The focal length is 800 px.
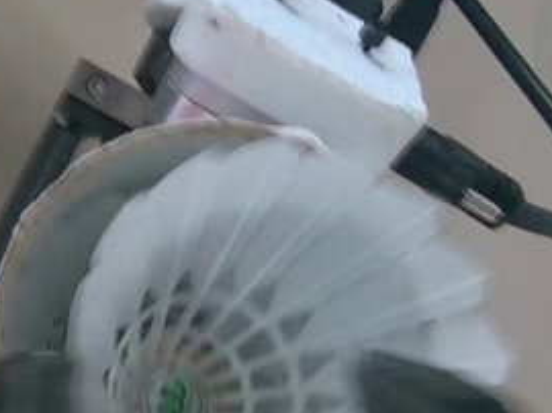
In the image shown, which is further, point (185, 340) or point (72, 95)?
point (72, 95)

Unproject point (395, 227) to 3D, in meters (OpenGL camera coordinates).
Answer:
(0.018, -0.003, -0.126)

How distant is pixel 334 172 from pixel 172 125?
25 mm

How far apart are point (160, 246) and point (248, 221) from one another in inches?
0.54

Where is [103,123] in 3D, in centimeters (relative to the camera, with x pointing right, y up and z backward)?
(-4.1, 2.0, -19.2)

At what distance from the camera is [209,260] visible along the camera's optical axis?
12.1 centimetres

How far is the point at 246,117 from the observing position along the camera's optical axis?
143 millimetres

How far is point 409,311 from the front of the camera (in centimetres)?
12.5

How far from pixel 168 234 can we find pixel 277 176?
0.058ft

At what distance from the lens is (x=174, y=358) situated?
0.406ft

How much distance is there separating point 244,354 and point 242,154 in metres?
0.032

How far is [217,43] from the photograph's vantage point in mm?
137

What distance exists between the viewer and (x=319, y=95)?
0.458ft

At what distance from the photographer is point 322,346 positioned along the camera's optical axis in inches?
4.96

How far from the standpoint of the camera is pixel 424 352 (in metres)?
0.124

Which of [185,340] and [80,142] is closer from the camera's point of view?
[185,340]

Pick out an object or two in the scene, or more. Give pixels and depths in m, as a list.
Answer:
- shuttlecock (238,405): 0.126 m
